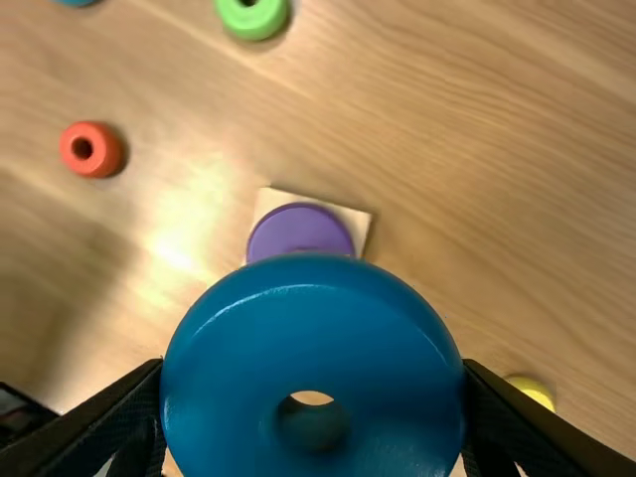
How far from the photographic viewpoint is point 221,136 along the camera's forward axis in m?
0.30

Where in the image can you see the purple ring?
(299, 232)

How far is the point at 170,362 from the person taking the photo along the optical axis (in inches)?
3.10

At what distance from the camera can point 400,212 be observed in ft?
0.97

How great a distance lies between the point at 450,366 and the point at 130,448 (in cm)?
5.9

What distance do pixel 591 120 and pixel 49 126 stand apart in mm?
416

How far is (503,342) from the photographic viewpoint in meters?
0.30

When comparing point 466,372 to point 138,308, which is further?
point 138,308

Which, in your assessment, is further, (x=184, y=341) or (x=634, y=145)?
(x=634, y=145)

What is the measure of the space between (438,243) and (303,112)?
0.14 m

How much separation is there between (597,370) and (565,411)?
0.04 metres

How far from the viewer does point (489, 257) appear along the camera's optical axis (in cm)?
29.7

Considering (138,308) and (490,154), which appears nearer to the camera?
(490,154)

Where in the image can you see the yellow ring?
(536, 391)

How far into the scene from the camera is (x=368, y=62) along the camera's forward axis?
0.930 ft

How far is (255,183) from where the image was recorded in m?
0.30

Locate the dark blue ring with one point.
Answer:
(313, 329)

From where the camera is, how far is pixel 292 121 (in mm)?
293

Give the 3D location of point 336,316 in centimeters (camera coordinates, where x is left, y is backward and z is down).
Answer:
(-0.5, -7.4, 1.5)

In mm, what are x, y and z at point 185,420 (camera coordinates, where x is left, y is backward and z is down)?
(26, -78, 37)
